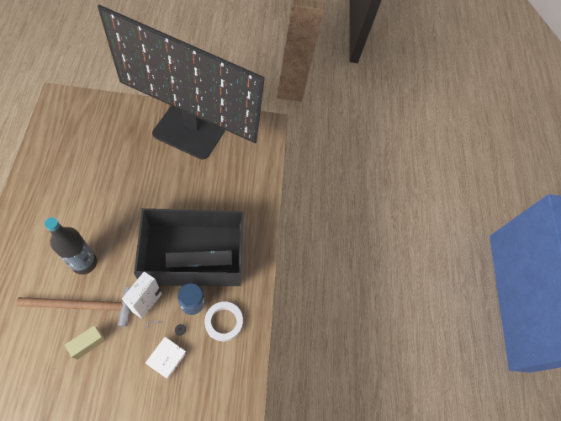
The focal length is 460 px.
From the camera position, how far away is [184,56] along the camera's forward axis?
4.228ft

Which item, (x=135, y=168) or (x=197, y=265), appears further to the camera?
(x=135, y=168)

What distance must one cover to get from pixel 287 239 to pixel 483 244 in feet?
3.381

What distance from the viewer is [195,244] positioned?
4.769 feet

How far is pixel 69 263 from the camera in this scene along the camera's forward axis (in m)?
1.288

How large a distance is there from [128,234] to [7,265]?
350 millimetres

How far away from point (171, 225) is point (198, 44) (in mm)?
1639

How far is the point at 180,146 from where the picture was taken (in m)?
1.590

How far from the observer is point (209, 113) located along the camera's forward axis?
4.831ft

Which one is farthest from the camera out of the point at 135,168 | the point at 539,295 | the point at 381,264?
the point at 381,264

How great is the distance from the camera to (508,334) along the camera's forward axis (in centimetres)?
213.7

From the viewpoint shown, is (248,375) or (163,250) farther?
(163,250)

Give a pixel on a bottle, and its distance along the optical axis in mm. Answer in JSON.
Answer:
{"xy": [71, 247], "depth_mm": 1207}

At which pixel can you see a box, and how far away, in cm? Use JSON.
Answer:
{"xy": [198, 260], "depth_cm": 138.9}

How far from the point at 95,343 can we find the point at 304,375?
1020 mm

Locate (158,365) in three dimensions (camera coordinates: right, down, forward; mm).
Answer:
(-335, 426, 1265)

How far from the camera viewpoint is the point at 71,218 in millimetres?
1446

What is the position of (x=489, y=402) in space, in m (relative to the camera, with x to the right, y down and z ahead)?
(0.935, 0.854, 2.040)

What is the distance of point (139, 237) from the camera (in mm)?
1320

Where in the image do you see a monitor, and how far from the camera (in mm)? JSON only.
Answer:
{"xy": [185, 85], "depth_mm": 1402}
